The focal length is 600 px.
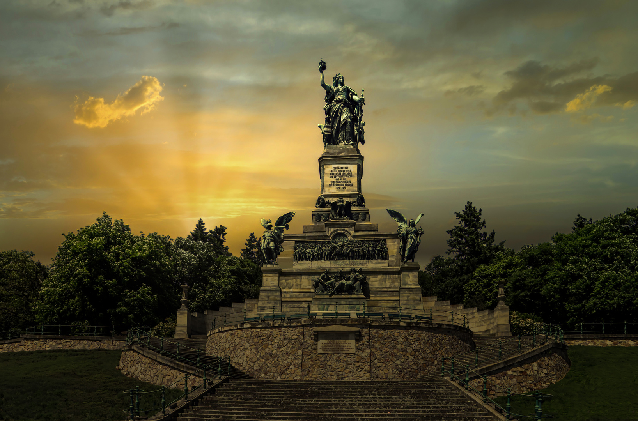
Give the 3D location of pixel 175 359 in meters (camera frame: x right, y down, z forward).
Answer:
(-7.68, 7.99, 32.28)

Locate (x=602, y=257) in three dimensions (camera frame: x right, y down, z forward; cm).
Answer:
(2039, 335, 4344)

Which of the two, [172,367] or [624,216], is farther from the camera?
[624,216]

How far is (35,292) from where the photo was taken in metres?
52.1

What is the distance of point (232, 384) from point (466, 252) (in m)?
42.7

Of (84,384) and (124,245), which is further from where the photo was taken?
(124,245)

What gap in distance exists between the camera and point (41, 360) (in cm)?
3688

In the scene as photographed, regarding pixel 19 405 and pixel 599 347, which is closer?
pixel 19 405

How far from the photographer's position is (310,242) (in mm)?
49625

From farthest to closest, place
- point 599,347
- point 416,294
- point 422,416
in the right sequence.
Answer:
point 416,294
point 599,347
point 422,416

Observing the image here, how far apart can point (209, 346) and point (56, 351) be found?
10925mm

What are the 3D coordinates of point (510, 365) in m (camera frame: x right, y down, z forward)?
(9.80, 7.92, 30.89)

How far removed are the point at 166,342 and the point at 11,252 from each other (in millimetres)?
25556

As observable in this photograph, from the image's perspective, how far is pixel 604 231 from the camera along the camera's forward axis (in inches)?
1751

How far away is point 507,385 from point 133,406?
17971mm

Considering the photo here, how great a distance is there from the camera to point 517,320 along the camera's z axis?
1688 inches

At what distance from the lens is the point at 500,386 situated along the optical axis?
1153 inches

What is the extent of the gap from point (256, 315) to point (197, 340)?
5.03 metres

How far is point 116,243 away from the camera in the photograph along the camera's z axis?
48938 mm

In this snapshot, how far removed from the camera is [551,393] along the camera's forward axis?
30219 millimetres

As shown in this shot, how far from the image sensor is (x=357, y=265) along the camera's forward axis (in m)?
47.6

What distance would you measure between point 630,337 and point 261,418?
2637 cm

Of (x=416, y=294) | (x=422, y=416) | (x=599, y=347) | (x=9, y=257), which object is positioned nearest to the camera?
(x=422, y=416)
